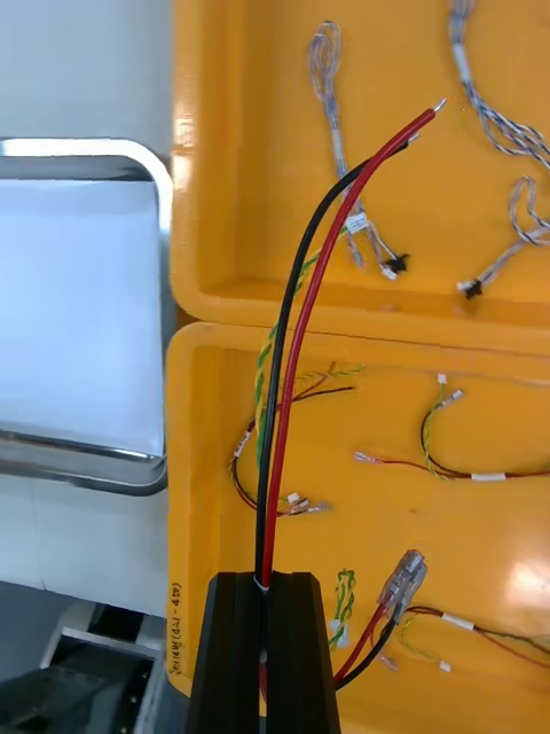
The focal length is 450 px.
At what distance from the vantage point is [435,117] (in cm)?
27.1

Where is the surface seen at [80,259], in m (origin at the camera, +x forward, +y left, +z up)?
(0.342, 0.140, 0.081)

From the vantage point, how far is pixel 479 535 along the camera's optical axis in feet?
1.12

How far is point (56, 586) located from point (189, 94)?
456mm

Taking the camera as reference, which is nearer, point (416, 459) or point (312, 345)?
point (312, 345)

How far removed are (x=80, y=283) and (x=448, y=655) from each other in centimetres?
42.5

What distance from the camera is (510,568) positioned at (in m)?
0.34

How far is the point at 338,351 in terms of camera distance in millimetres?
259

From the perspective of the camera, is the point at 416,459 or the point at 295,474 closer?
the point at 416,459

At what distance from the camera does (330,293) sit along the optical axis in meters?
0.29

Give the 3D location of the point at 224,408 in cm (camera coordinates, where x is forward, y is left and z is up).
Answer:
(35.0, 3.2, -3.3)

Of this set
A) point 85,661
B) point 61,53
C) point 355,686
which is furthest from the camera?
point 85,661

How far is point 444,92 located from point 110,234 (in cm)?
23.9

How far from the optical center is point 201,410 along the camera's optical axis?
305mm

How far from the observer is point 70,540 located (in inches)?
16.89

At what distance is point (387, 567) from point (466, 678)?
120mm

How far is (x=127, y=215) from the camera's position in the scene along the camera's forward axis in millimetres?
325

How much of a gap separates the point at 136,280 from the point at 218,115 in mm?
130

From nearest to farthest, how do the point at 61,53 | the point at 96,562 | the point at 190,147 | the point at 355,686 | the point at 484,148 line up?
the point at 190,147, the point at 484,148, the point at 61,53, the point at 355,686, the point at 96,562

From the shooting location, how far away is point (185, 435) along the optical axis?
0.961 feet

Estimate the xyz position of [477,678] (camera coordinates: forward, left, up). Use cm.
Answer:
(37.1, -17.6, -25.9)

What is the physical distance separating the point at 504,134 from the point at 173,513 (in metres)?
0.32

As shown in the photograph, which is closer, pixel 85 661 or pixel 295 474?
pixel 295 474
